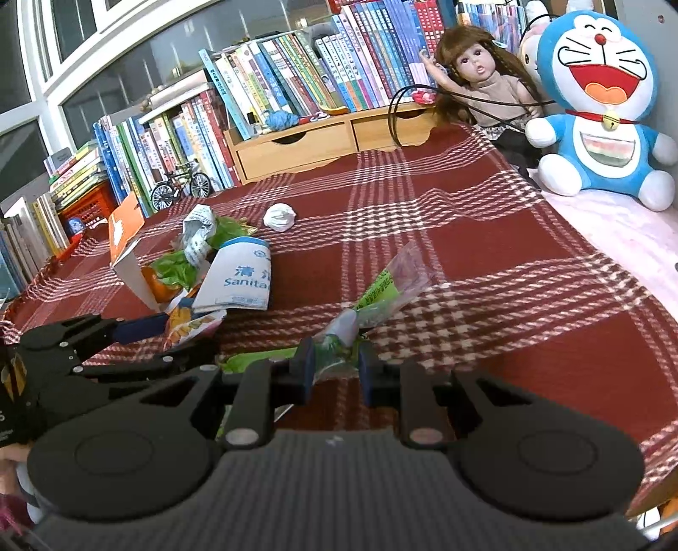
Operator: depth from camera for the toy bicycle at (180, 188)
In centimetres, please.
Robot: approximately 66cm
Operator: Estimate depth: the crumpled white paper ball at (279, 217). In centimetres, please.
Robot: approximately 36cm
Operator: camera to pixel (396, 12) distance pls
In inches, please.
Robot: approximately 18in
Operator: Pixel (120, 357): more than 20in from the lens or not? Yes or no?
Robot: no
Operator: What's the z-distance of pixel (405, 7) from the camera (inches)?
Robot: approximately 18in
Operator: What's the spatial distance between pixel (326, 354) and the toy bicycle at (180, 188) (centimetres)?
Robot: approximately 68cm
